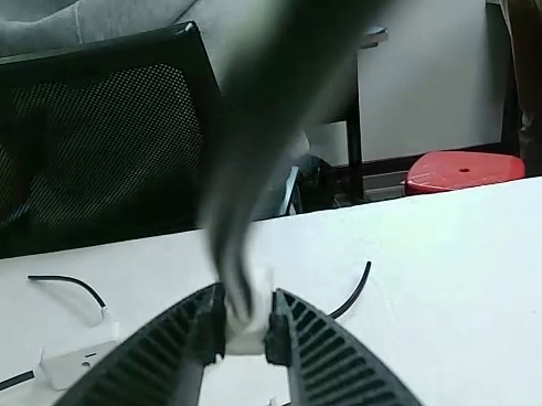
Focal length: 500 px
Q: From where this photo was taken, how far away is the chair at [74, 135] in centimetres?
A: Depth: 56.8 centimeters.
Q: Can you tell how far the white two-prong plug at [241, 322] is from the camera in centimetres?
A: Estimated at 12.5 centimeters.
Q: Out of the surface at [263, 337] and the surface at [438, 388], which is closer in?
A: The closer one is the surface at [263, 337].
Q: Work out how far the surface at [405, 163] is from the camera's viewpoint. Report lengths in centimetres.
A: The depth is 179.2 centimeters.
Q: If I'm looking through this camera, how far away is the surface at [157, 220] in centimetres?
A: 65.7 centimeters, roughly.
Q: So how far away from us is the surface at [129, 42] in this picture in centimetres?
A: Looks like 50.2 centimeters.
Q: How much distance separates the camera from the surface at [102, 54] in centimetres?
A: 50.5 centimeters.
